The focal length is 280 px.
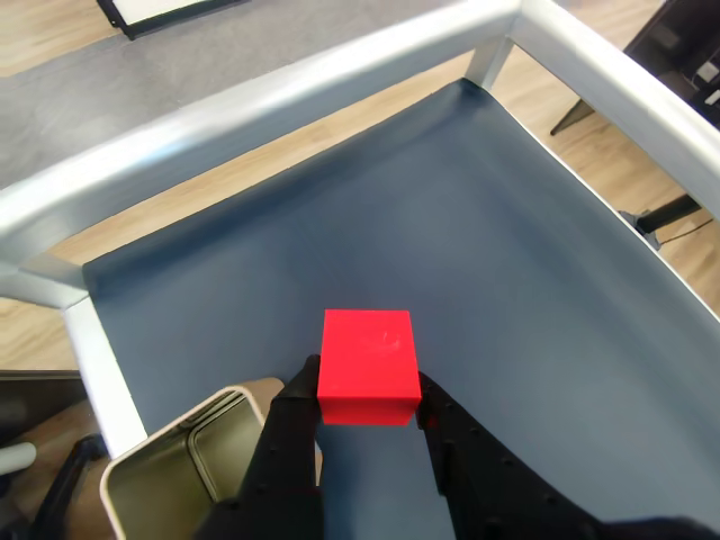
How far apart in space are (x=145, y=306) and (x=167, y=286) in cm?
2.2

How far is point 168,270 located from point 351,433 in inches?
7.78

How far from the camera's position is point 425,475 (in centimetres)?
20.2

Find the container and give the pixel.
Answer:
(158, 486)

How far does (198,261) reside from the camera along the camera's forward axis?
0.771 ft

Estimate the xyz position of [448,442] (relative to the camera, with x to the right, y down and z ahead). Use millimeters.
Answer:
(27, 49, 79)

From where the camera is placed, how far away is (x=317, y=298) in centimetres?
23.1

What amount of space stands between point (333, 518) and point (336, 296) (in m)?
0.156

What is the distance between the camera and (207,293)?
0.229 m

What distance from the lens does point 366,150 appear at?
0.281 m

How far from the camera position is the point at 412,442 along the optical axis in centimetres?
20.6

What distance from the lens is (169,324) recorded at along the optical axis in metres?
0.221

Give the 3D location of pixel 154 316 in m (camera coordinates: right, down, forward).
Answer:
(-0.159, 0.038, 0.223)

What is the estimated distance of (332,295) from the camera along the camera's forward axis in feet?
0.760

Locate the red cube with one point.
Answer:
(368, 363)
